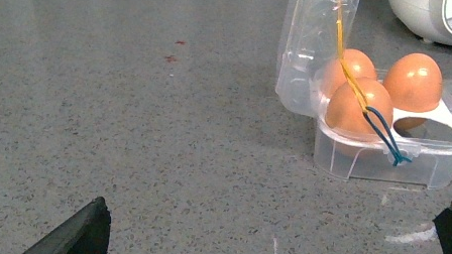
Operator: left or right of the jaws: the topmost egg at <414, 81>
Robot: Right
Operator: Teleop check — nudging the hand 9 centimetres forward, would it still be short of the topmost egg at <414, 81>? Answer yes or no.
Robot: Yes
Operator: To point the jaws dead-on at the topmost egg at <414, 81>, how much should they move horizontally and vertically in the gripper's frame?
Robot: 11.9 centimetres to the right, then 4.6 centimetres down
